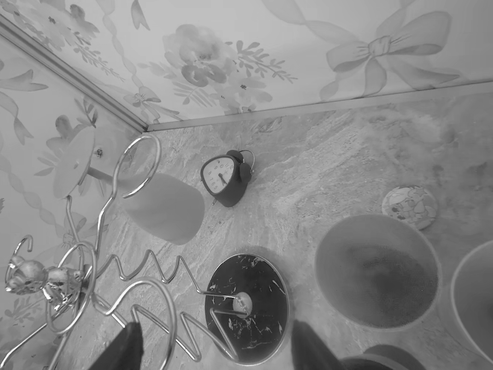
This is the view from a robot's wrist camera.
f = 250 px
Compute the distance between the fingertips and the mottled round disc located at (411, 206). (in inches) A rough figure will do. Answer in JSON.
{"answer_in": 13}
